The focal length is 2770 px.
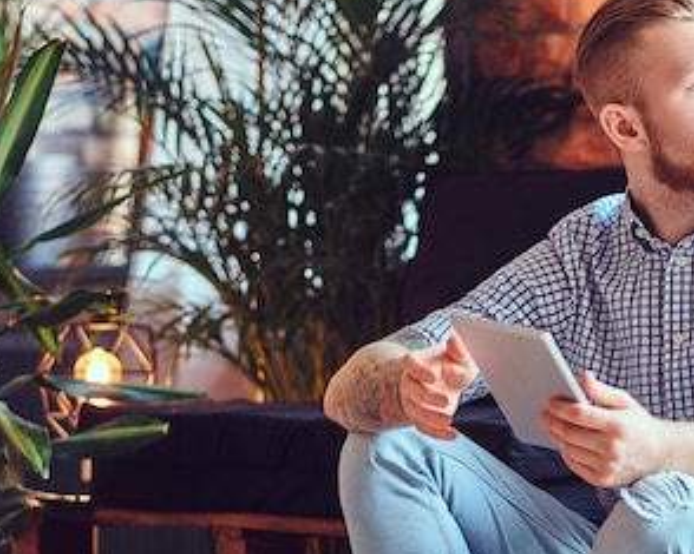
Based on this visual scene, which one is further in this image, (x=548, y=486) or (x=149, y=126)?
(x=149, y=126)

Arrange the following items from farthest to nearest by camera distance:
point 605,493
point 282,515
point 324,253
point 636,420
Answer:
point 324,253 → point 282,515 → point 605,493 → point 636,420

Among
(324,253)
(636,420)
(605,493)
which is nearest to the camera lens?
(636,420)

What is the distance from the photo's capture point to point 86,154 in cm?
673

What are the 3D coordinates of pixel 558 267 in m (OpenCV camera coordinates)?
(0.27, -0.01, 3.51)

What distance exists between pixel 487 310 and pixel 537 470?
15.1 inches

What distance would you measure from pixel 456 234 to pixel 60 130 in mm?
2268

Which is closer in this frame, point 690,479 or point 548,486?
point 690,479

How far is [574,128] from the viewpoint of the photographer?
517cm

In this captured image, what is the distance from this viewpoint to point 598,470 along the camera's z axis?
2941 mm

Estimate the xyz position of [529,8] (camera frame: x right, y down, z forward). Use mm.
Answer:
(350, -514, 5300)

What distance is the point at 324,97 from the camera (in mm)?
5057

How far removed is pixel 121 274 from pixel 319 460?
228 cm

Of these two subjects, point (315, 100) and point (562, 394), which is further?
point (315, 100)

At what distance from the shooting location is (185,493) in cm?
439

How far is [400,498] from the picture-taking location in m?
3.24

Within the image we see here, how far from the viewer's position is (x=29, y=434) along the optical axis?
4.14 m

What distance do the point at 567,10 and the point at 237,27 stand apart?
62cm

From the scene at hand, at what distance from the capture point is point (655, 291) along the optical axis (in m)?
3.39

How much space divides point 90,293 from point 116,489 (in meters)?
0.40

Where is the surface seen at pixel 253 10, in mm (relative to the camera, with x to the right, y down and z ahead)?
(-176, -503, 5244)

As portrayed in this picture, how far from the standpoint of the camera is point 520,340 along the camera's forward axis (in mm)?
2902

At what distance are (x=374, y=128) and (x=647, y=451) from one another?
2.21 metres
